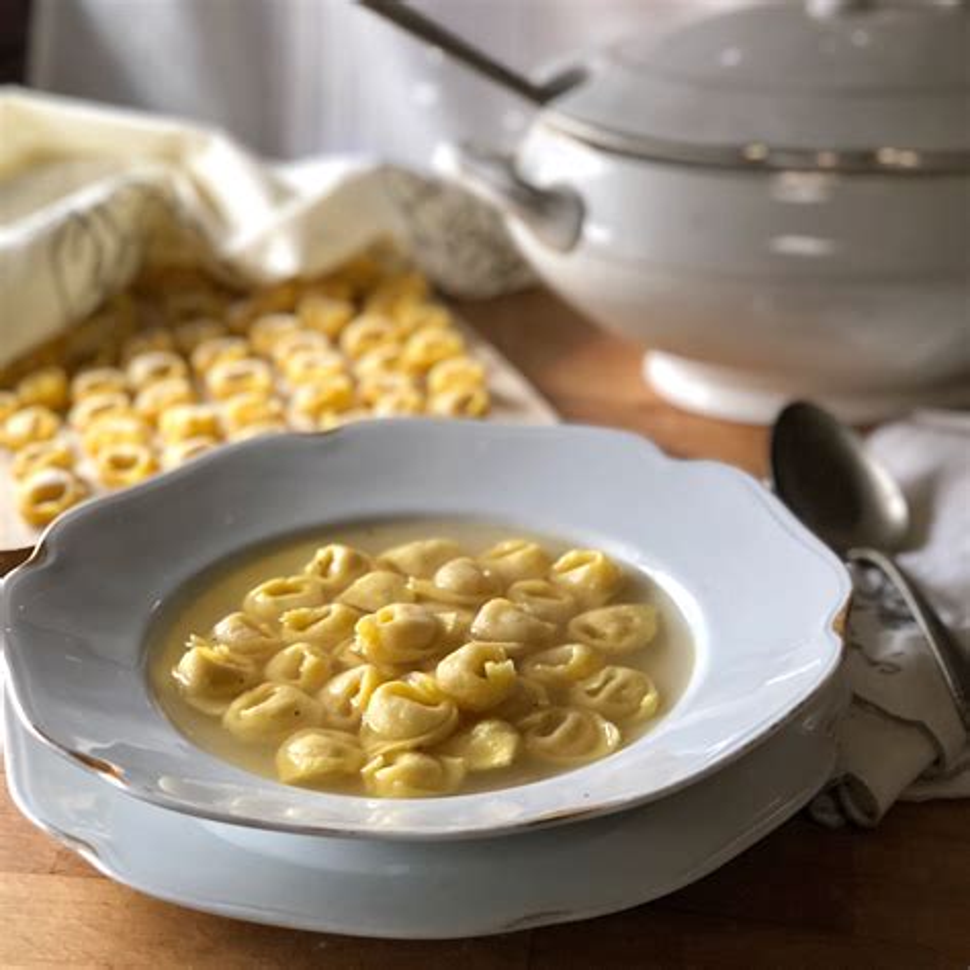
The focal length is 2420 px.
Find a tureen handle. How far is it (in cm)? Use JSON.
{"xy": [514, 193], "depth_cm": 97.7}
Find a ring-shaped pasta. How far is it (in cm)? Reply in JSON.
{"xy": [412, 774], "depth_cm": 68.1}
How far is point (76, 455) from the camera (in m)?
0.97
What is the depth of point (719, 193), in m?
0.93
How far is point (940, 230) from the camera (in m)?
0.92
